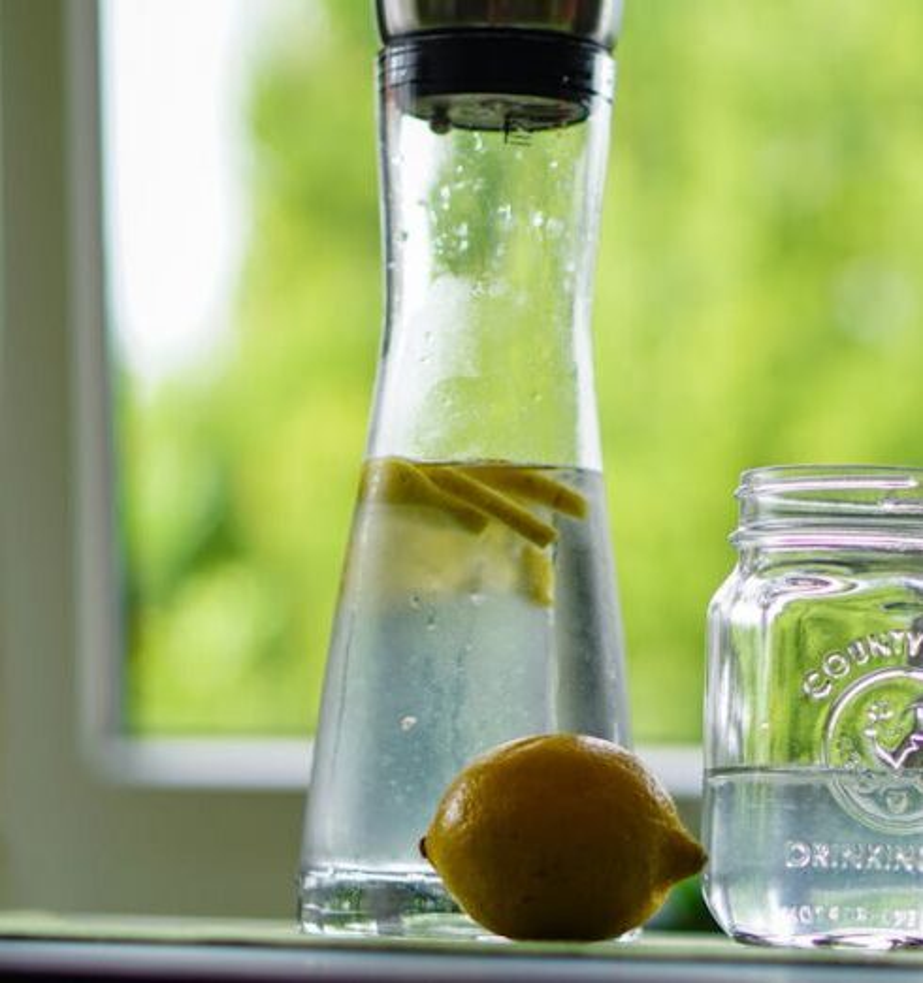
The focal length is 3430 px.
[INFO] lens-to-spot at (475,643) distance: 101.7 centimeters.
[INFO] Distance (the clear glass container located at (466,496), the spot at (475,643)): 4.4 centimeters.
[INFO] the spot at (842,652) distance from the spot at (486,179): 18.4 centimeters.
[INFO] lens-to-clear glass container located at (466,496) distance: 102.1 centimeters.
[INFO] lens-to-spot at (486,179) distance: 104.9 centimeters.
